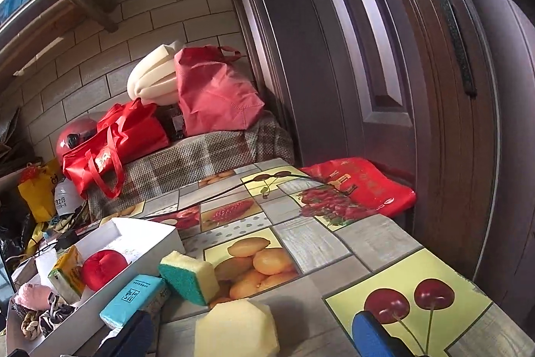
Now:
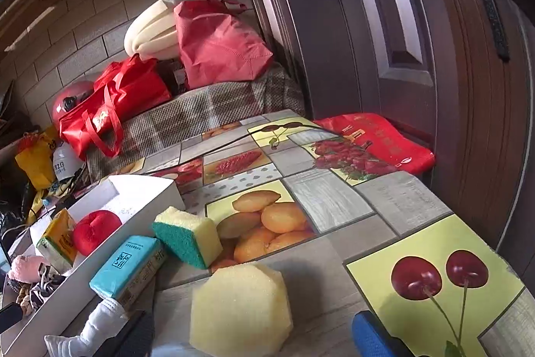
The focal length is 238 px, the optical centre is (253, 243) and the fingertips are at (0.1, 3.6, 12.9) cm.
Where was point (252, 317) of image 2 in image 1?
[246, 341]
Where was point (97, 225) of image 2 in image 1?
[106, 263]
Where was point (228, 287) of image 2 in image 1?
[226, 318]
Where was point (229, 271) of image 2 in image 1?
[226, 305]
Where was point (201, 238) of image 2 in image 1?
[202, 279]
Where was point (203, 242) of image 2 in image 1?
[203, 282]
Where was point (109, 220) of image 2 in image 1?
[116, 259]
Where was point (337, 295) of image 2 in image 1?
[317, 324]
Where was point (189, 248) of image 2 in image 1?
[191, 287]
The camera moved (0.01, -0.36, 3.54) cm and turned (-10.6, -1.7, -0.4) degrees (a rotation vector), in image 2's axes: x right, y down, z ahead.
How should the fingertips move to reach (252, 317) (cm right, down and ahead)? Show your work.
Match in image 1: (246, 341)
Lens distortion: too large to triangulate
Depth ≈ 12.7 cm
Right of the camera ≈ -0.1 cm
Down from the camera ≈ 4.1 cm
From the fingertips = (right, down, depth) - fingertips = (-0.1, 4.1, 12.7) - (0.1, 3.6, 12.9) = (-0.2, 0.5, -0.2) cm
Would the fingertips close on that exact spot? yes
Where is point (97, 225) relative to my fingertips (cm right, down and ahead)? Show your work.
Match in image 1: (106, 263)
Lens distortion: too large to triangulate
Depth ≈ 23.3 cm
Right of the camera ≈ -18.1 cm
Down from the camera ≈ -2.1 cm
From the fingertips = (right, down, depth) - fingertips = (-18.1, -2.1, 23.3) - (0.1, 3.6, 12.9) = (-18.2, -5.7, 10.4) cm
Would the fingertips close on that exact spot? no
